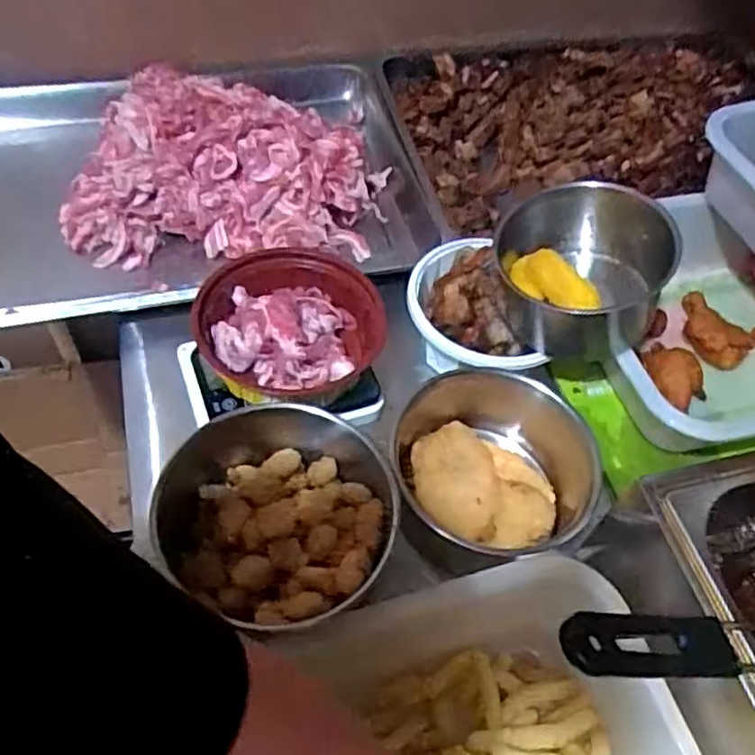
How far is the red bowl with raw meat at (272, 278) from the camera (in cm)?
71.0
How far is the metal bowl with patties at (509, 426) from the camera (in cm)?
63.5
